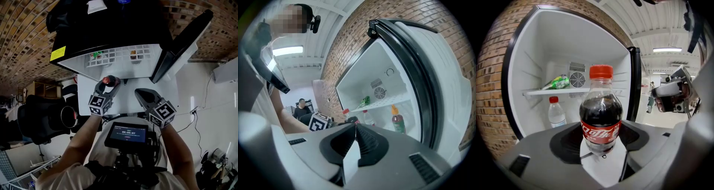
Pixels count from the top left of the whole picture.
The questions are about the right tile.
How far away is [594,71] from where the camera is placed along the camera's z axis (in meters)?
0.08

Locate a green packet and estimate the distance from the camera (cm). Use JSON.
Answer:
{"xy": [556, 82], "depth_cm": 14.0}

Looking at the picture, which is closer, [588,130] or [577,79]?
[588,130]

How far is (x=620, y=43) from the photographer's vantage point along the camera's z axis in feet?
0.58

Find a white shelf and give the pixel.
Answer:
(535,93)

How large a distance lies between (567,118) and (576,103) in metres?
0.10

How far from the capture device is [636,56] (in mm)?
216

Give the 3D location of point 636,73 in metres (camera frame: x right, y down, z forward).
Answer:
(0.178, -0.094, 0.229)

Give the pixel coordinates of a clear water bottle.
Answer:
[555,113]

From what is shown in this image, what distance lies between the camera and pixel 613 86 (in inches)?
12.87

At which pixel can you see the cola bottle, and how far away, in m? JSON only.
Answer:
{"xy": [601, 111], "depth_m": 0.070}

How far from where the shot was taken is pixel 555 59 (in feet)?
0.66

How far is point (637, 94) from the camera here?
24.0cm

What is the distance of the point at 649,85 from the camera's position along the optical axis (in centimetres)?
115.1

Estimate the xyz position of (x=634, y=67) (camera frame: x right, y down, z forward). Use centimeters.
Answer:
(17.4, -12.9, 23.5)

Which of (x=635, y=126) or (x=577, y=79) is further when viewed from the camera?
(x=577, y=79)

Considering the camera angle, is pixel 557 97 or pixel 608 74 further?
pixel 557 97

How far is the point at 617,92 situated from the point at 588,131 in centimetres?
26.8

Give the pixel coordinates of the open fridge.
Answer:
(539,55)

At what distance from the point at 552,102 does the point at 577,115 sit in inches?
7.38

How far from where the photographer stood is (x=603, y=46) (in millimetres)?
205

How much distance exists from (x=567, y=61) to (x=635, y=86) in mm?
357
